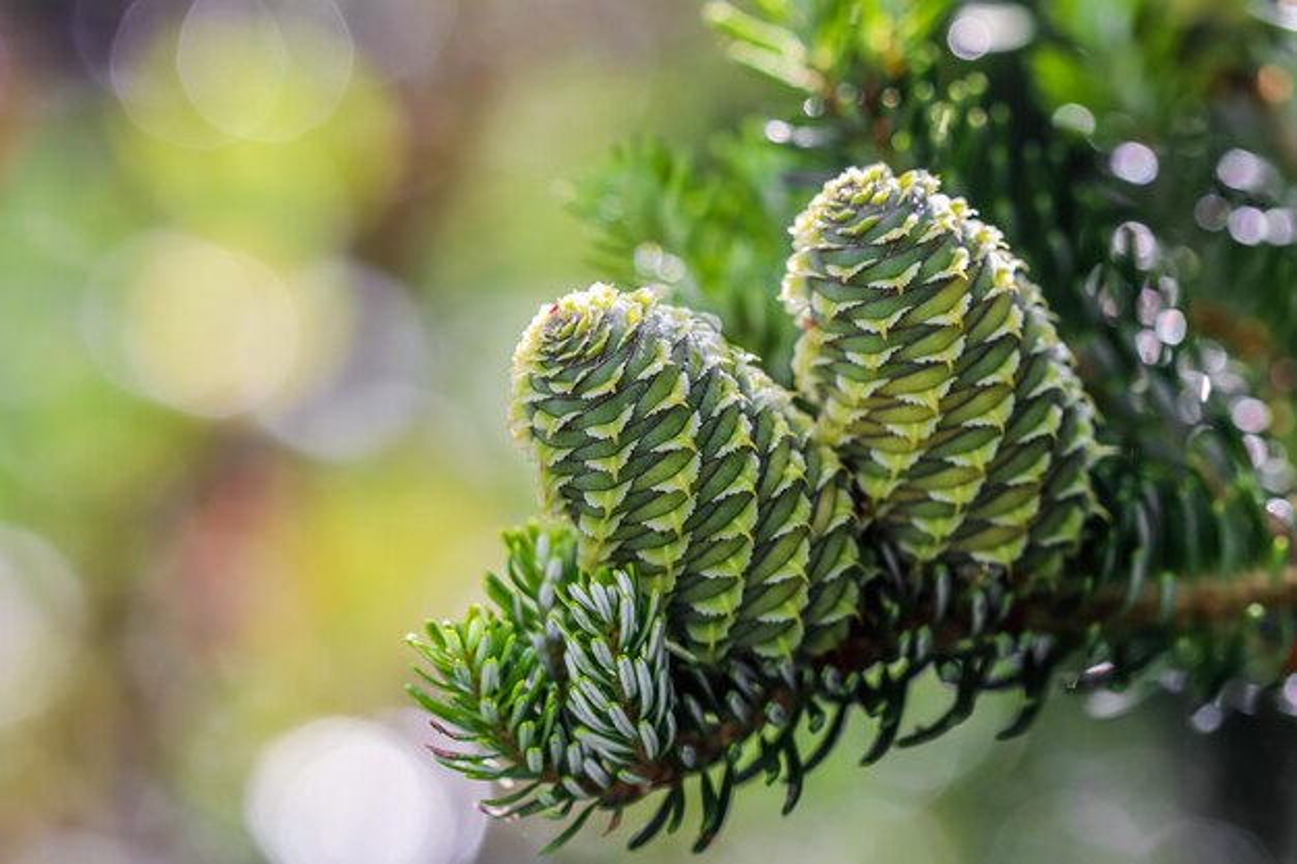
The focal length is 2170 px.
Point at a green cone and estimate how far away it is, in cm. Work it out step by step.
Pixel: (939, 376)
Endpoints: (840, 177), (1043, 574)
Span in the image = √((1043 - 840)² + (574 - 177)²) = 446 px
True span ≈ 5.6 cm
Distance from the camera = focal length · true span / span in the image = 2170 · 5.6 / 446 = 27.2 cm
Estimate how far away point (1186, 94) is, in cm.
35.3
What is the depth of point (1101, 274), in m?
0.314
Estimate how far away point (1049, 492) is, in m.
0.281
